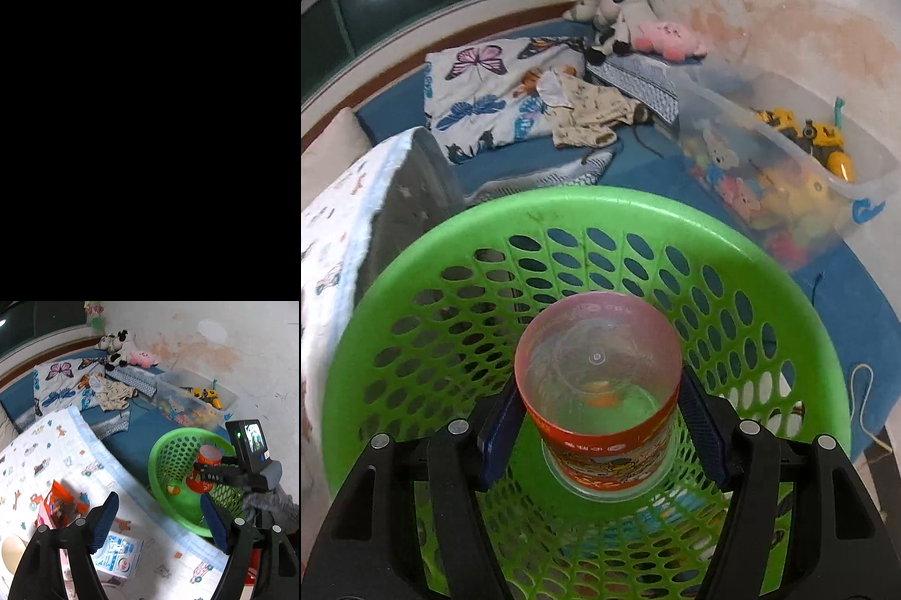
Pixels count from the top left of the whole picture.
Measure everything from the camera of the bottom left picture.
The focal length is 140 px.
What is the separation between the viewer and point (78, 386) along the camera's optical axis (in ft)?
2.79

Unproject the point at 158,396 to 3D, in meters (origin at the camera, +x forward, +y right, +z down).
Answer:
(0.788, 0.047, -0.316)

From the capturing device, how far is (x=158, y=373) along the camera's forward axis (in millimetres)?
890

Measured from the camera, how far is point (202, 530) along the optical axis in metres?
0.20

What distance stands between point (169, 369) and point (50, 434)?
92.0 cm

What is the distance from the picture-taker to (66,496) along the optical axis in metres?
0.20

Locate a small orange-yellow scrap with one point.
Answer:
(173, 490)

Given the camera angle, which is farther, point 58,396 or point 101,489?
point 58,396

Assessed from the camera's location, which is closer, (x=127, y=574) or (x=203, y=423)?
(x=127, y=574)

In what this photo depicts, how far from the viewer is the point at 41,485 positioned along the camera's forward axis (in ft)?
0.77

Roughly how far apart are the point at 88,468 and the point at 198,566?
28.0 cm

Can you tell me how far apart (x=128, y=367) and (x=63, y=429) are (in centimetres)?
83.7

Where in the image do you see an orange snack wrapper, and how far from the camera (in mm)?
(63, 503), 185 mm

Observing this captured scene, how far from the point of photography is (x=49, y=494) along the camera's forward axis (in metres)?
0.20

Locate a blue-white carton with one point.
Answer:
[119,556]

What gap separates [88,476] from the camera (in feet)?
0.86

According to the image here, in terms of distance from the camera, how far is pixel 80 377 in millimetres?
850

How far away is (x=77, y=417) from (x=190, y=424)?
557mm

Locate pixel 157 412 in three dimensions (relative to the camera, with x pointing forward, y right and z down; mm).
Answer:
(880, 49, -246)

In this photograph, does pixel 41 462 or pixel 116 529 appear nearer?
pixel 116 529
